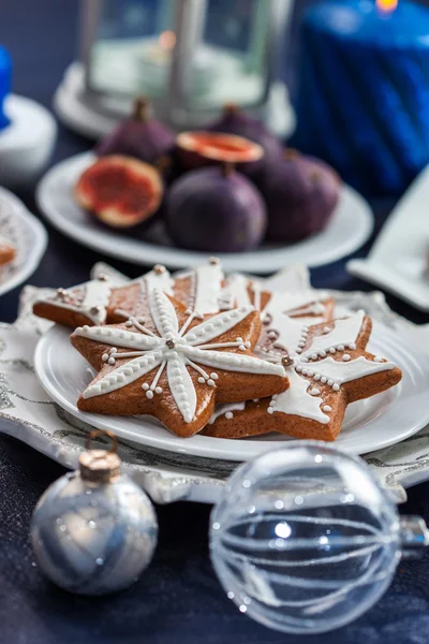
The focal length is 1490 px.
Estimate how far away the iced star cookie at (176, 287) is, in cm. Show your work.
Endpoints: (110, 296), (221, 287)
Physical size ≈ 4.5 cm
Apparent size = √((221 − 110)² + (296 − 287)²) = 111 px
Distance = focal length × physical size ÷ apparent size = 1490 × 4.5 ÷ 111 = 60.4 cm
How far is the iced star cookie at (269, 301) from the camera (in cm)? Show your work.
Endpoints: (221, 291), (333, 300)
Physical size ≈ 4.5 cm
Apparent size = √((333 − 221)² + (300 − 291)²) = 112 px
Distance = focal length × physical size ÷ apparent size = 1490 × 4.5 ÷ 112 = 59.9 cm
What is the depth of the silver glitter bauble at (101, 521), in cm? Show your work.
Endpoints: (93, 448), (93, 595)
Physical size ≈ 4.8 cm
Apparent size = 595 − 448 = 147 px
Distance = focal length × physical size ÷ apparent size = 1490 × 4.8 ÷ 147 = 48.7 cm
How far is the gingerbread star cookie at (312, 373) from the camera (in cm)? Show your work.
Endpoints: (203, 433), (401, 372)
Physical size ≈ 7.6 cm
Apparent size = √((401 − 203)² + (433 − 372)²) = 207 px
Distance = focal length × physical size ÷ apparent size = 1490 × 7.6 ÷ 207 = 54.7 cm
